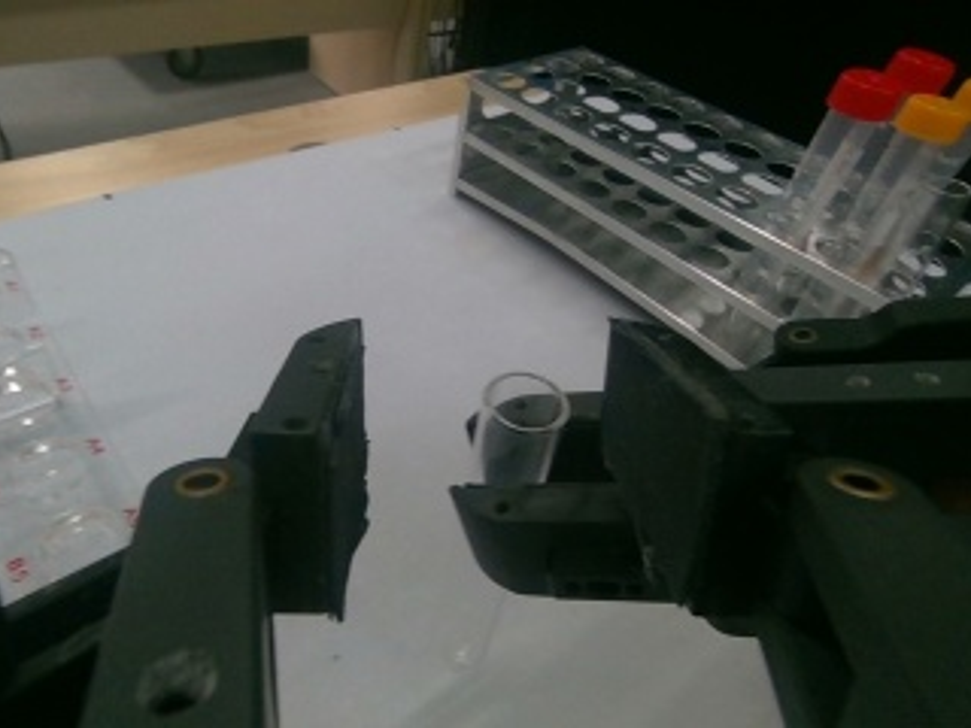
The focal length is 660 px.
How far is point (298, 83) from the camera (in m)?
2.181
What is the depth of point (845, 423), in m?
0.120
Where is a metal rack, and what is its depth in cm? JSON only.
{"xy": [620, 168], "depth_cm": 30.7}
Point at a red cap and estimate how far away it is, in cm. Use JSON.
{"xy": [866, 92], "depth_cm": 22.6}
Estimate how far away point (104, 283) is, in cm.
31.0
